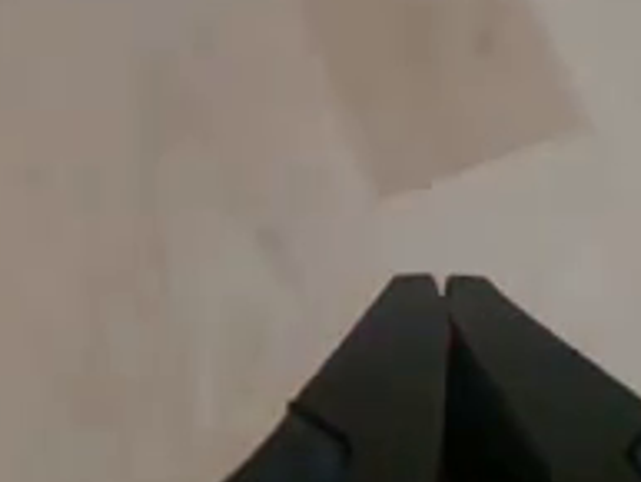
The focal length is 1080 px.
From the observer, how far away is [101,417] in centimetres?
21.4

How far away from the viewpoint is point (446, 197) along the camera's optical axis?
8.69 inches

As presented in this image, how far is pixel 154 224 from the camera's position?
0.22 meters

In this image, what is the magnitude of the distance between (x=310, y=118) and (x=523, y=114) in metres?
0.04

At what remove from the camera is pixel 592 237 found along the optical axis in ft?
0.71

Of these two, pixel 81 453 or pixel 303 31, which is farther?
pixel 303 31

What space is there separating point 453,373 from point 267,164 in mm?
144

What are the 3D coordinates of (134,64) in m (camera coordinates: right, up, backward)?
(-0.041, 0.039, -0.233)

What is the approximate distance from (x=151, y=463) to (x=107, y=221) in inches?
1.96

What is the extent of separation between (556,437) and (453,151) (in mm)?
155

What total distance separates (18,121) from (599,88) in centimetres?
12.5

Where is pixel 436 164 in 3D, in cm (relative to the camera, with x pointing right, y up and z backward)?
(2.4, 1.6, -22.3)

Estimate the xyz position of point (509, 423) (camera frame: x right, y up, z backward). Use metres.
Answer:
(0.014, -0.013, -0.078)

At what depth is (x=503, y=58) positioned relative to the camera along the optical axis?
22.8cm

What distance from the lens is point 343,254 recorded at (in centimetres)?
21.9

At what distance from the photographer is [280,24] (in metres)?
0.23

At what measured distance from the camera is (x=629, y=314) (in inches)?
8.33

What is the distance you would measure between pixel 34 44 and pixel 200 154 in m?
0.05

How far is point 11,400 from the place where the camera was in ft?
0.71
